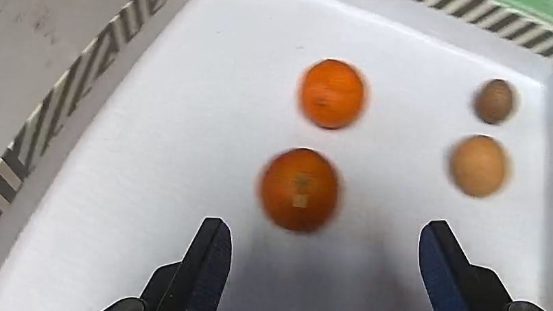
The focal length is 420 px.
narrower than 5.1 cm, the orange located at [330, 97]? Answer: Yes.
